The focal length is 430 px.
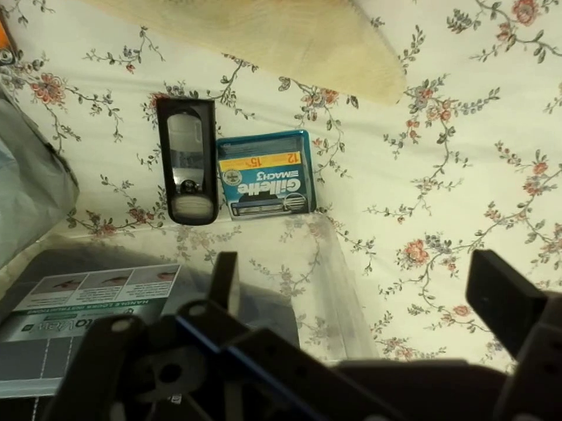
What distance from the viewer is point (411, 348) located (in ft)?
1.967

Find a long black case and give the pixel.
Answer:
(189, 161)

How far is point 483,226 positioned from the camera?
496mm

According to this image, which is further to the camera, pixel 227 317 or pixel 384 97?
pixel 384 97

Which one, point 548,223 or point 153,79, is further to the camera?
point 548,223

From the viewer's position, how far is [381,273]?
0.543 m

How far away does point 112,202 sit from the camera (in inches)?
20.61

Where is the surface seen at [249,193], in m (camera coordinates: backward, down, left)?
(-0.500, -0.020, 0.037)

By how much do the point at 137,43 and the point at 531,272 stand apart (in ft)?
1.682

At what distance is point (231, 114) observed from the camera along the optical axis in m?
0.457

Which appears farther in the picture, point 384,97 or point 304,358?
point 384,97

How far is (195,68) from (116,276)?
0.788 ft

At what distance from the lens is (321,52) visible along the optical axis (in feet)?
1.307

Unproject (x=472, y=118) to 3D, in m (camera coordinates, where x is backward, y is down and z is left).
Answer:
(-0.438, -0.093, -0.194)

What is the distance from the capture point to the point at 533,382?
0.080 meters

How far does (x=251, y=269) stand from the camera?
572mm

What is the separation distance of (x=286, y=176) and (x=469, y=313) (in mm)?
302

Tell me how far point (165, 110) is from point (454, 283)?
1.306 ft
